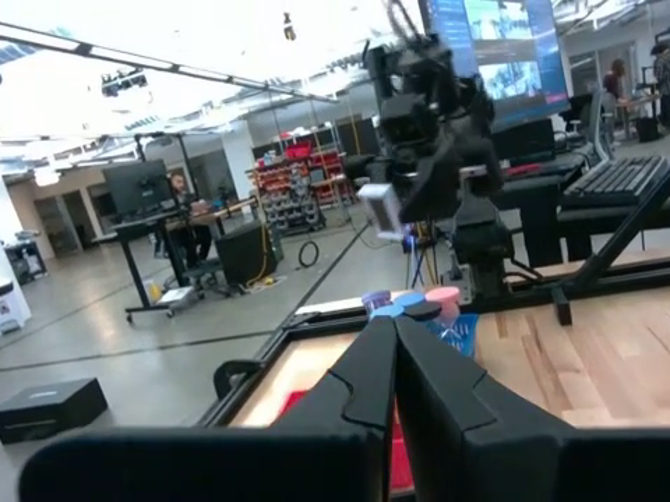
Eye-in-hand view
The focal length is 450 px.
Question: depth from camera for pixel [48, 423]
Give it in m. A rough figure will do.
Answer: ~2.3 metres

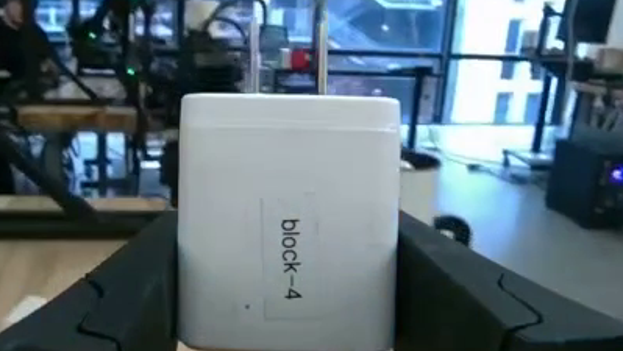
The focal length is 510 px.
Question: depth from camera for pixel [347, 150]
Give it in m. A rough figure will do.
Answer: ~0.1 metres

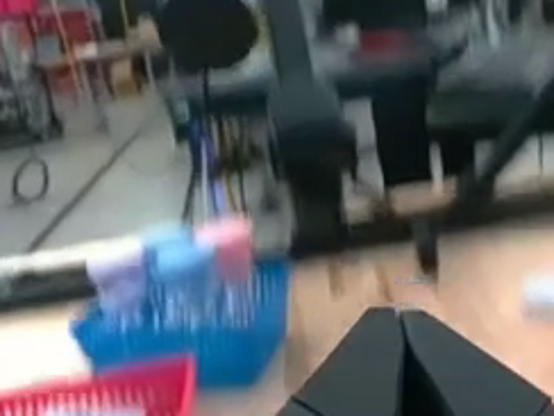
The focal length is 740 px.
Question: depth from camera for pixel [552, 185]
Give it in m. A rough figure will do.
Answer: ~0.8 metres

